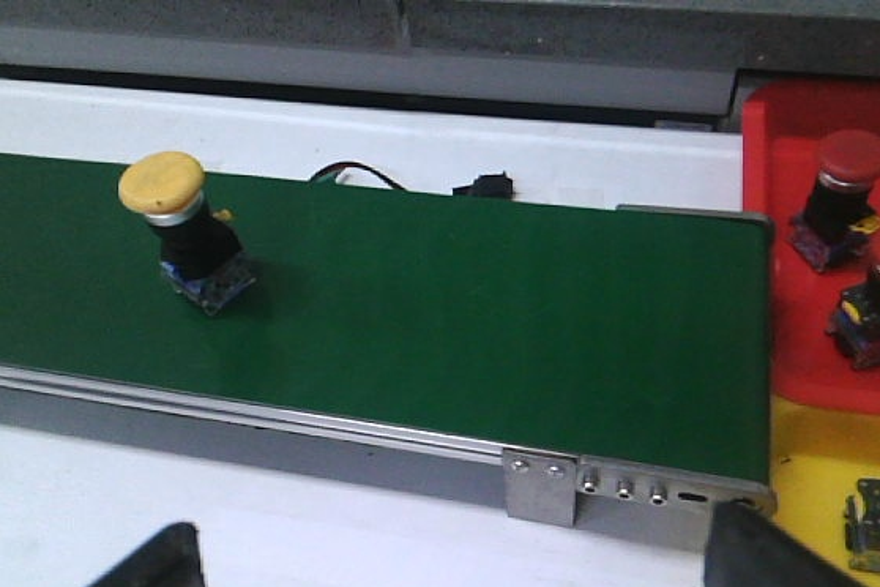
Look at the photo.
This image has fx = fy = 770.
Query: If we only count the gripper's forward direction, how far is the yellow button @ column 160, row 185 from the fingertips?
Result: Roughly 24.5cm ahead of the tips.
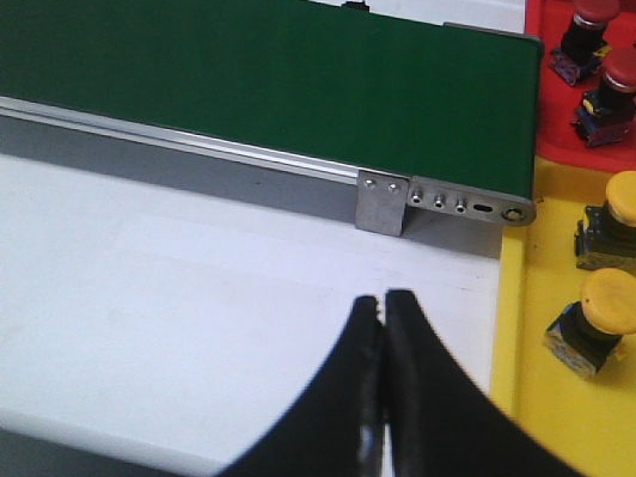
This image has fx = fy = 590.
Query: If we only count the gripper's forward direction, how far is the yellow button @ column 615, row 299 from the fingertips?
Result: Roughly 18.0cm ahead of the tips.
